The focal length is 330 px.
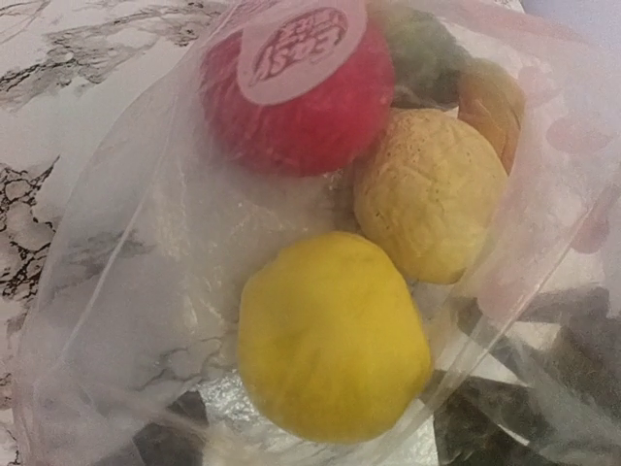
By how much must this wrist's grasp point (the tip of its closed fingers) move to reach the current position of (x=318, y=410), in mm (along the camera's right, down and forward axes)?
(0, 3, 5)

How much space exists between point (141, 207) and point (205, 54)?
0.079 m

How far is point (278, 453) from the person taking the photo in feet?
0.434

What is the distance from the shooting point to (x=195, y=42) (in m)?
0.137

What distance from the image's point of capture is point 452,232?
0.123m

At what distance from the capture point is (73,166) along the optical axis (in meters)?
0.108

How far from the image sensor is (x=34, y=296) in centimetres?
9.6

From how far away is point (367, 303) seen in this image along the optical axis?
0.102 metres

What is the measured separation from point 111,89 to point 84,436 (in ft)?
0.494

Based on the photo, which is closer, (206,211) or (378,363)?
(378,363)

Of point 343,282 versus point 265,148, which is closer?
point 343,282

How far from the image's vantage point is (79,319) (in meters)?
0.104

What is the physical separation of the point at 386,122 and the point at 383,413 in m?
0.112

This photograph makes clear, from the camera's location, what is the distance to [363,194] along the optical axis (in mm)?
136

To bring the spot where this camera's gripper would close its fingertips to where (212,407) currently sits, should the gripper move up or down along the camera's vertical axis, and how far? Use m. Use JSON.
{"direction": "down", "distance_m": 0.018}

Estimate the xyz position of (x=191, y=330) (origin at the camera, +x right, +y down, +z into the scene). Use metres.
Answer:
(-0.051, 0.037, 0.124)

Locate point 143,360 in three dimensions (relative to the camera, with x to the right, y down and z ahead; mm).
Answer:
(-70, 48, 113)

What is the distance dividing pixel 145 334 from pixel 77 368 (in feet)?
0.111

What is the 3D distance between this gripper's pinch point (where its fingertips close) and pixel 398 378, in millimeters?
27

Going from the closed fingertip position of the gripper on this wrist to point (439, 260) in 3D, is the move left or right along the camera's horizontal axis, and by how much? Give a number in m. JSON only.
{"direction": "right", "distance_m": 0.048}

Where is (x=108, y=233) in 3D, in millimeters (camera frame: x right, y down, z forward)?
(-83, -3, 113)

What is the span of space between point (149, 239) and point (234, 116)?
0.205ft

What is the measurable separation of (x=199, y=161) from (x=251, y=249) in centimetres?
4.4

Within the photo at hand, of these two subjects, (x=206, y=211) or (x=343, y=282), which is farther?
(x=206, y=211)

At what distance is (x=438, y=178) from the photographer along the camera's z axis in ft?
0.403
